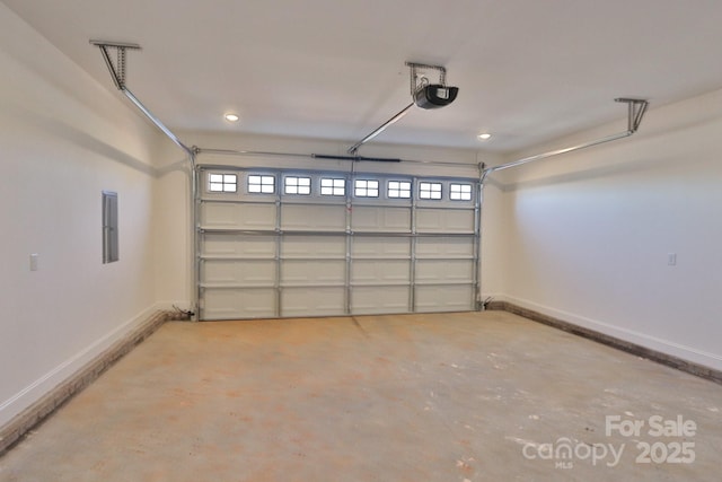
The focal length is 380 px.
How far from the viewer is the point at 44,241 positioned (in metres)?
2.81

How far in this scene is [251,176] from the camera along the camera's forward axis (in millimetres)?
5719

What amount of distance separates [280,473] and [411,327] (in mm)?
3437

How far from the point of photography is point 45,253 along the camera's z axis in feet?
9.27

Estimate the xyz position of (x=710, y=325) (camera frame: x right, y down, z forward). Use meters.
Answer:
(3.29, 0.80, 3.59)

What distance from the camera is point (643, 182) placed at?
4.23m

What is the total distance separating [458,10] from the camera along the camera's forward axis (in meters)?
2.31

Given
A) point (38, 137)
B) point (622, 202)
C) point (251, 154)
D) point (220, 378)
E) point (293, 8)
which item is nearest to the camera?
point (293, 8)

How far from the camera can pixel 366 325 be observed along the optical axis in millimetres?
5461

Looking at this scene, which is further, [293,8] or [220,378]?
[220,378]

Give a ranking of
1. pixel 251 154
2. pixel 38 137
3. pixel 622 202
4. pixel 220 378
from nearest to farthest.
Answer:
pixel 38 137 → pixel 220 378 → pixel 622 202 → pixel 251 154

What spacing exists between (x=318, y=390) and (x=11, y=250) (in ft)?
7.79

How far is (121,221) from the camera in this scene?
4.21 m

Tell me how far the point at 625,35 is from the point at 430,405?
9.72 ft

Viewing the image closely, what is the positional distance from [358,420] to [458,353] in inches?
73.7

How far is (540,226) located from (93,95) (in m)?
5.81

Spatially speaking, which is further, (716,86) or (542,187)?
(542,187)

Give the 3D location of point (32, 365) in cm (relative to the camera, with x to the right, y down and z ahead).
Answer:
(-229, 87, 266)

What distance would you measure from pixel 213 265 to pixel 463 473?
14.9ft

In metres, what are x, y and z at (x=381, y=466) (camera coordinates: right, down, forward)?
(0.12, 1.30, 2.20)

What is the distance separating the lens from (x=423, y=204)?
6320 mm

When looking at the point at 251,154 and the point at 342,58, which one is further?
the point at 251,154

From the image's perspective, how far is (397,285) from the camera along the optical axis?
6270 mm
